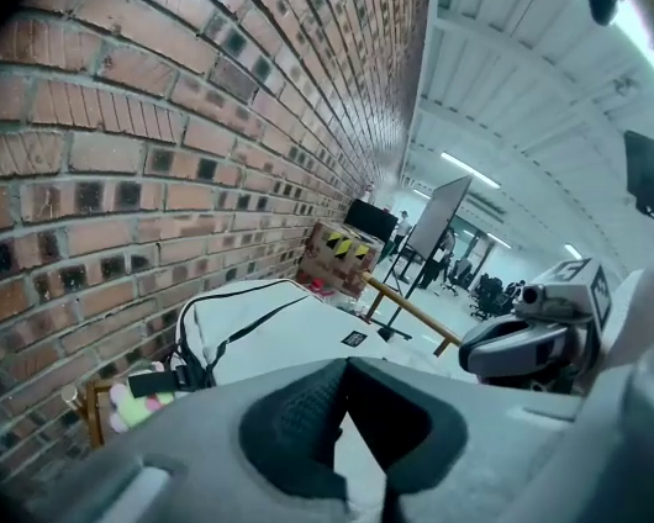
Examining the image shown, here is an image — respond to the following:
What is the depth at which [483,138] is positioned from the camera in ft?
6.137

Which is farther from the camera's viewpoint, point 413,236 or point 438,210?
point 413,236

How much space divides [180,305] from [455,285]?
4980mm

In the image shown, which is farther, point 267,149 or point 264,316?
point 267,149

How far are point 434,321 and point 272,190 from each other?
0.611m

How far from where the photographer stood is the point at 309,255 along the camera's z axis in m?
1.072

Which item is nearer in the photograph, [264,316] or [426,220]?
[264,316]

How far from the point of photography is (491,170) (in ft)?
8.461

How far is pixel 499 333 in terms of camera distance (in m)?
0.135

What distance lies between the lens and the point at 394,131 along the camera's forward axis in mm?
1576

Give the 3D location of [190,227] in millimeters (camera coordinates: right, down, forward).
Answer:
(-299, -76, 364)

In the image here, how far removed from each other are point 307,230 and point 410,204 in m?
3.511

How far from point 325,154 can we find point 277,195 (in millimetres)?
306

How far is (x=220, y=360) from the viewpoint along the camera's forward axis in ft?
0.738

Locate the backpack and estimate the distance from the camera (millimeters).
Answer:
(263, 329), 295 millimeters

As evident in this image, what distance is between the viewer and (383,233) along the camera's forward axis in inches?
58.68

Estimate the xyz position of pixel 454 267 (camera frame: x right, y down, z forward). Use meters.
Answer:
(3.029, 0.111, 3.838)

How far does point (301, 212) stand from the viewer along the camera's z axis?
0.821 metres
